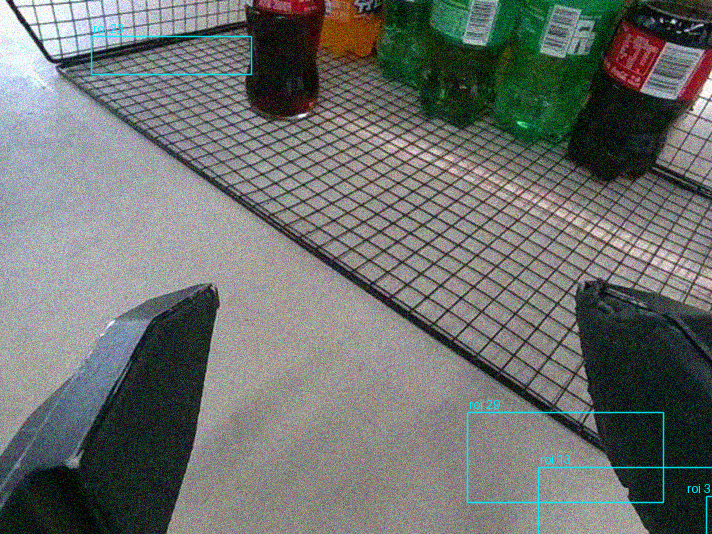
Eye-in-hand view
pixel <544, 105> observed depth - 36.3 centimetres
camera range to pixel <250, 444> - 18.6 centimetres
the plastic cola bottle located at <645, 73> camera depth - 30.1 centimetres
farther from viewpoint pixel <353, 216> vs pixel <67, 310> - pixel <353, 216>
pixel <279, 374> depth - 21.0 centimetres
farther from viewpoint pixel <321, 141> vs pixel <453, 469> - pixel <321, 141>
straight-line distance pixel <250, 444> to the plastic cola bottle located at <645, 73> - 30.2 centimetres
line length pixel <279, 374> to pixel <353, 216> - 11.8 centimetres
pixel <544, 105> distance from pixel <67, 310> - 32.9 centimetres
